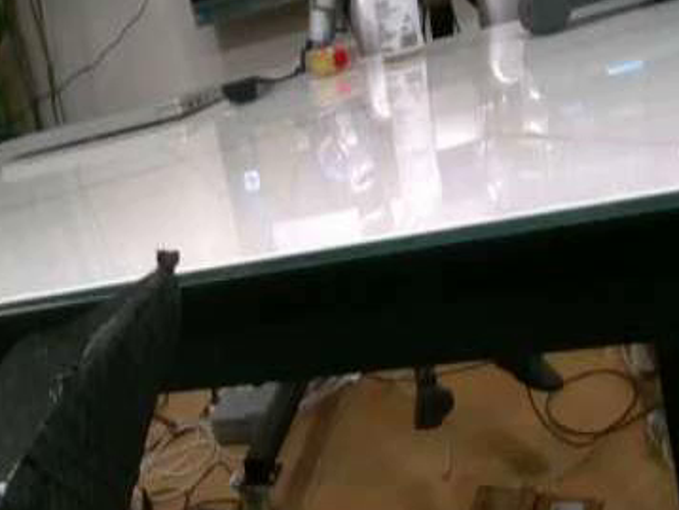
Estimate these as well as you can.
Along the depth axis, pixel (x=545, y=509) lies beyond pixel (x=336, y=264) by 0.763 m.
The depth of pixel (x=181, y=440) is 1.822 m.
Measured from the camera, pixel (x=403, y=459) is 1.525 m away.
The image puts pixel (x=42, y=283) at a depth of 0.278 m.
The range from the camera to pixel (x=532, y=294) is 0.202 m.
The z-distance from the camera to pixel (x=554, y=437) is 1.442 m.
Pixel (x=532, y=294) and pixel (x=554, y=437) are 1.358 m apart.
